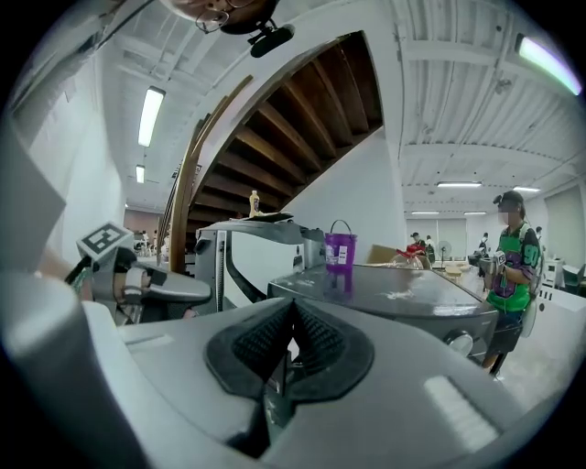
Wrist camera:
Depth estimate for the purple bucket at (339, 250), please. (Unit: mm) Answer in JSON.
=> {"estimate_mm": 626}
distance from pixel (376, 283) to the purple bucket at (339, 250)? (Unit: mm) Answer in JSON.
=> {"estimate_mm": 250}
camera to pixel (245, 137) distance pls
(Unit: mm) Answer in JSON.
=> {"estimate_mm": 1001}
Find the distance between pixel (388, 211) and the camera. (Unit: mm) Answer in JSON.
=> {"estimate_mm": 1460}
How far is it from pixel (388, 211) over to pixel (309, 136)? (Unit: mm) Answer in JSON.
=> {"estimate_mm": 1249}
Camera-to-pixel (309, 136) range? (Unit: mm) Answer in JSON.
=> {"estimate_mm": 1328}
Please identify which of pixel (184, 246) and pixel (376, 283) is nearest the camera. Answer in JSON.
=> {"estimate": "pixel (376, 283)"}
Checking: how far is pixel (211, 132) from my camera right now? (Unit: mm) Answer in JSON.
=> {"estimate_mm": 1163}
